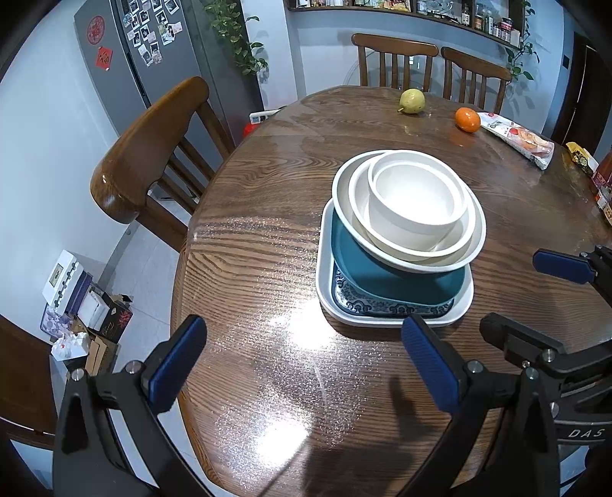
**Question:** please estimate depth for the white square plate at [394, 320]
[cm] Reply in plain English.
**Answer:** The range from the camera to the white square plate at [394, 320] is 17.5 centimetres.

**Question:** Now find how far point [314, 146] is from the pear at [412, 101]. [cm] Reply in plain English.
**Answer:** As the crow flies, the pear at [412, 101] to point [314, 146] is 24.6 centimetres.

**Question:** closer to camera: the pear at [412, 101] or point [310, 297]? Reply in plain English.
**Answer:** When the pear at [412, 101] and point [310, 297] are compared by distance to the camera, the closer is point [310, 297].

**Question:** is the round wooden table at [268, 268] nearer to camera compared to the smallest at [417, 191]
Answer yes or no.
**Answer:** No.

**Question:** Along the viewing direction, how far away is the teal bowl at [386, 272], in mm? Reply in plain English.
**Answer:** From where the picture was taken, the teal bowl at [386, 272] is about 170 millimetres away.

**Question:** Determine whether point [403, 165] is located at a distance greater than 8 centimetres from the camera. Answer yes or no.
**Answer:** Yes.

